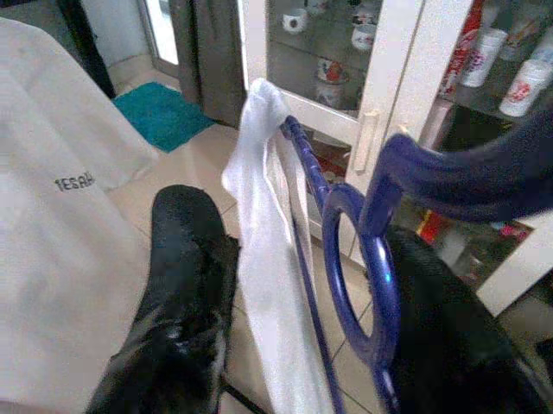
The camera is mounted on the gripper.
The distance between the lens and point [384, 125] is sixty-five centimetres.
The distance between the lens and point [466, 28] is fifty centimetres.
The estimated depth of point [327, 114] from the camera is seventy-three centimetres.
Out of point [534, 317] and point [486, 168], closest to the camera is point [486, 168].
The distance between the lens and point [377, 35] is fifty-six centimetres.
From the lens, point [23, 258] is about thirty centimetres away.
